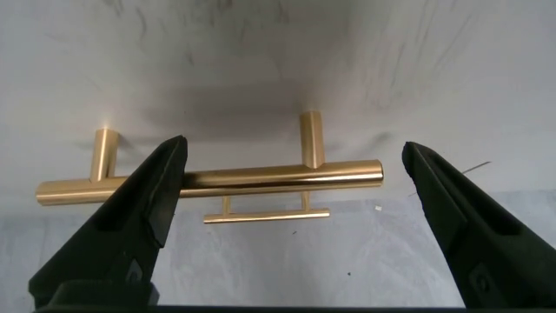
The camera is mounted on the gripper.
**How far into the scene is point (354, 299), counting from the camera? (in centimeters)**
48 cm

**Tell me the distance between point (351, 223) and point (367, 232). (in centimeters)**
3 cm

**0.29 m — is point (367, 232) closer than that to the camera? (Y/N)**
N

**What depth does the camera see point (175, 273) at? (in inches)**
21 in

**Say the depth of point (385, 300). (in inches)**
19 in

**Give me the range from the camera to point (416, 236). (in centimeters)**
51 cm

